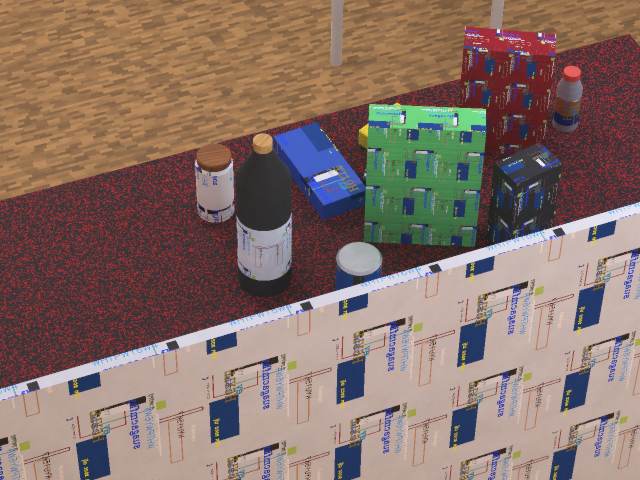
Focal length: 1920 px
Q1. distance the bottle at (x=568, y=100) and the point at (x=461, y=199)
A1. Straight line: 1.2 feet.

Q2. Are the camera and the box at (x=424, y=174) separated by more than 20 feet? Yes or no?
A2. No.

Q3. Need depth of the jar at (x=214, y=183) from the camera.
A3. I'd estimate 10.5 feet.

